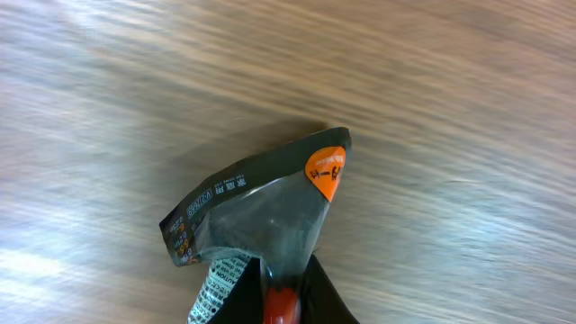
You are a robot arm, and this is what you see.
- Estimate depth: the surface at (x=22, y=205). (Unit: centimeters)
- Approximately 11 cm.
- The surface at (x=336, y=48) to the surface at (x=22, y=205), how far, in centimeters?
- Looks like 13 cm.
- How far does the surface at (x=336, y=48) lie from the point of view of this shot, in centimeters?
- 11 cm or so.
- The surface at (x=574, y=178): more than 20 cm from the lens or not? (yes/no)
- No
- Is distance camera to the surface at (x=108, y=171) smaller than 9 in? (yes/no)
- Yes
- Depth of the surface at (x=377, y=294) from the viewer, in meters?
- Maybe 0.12 m.
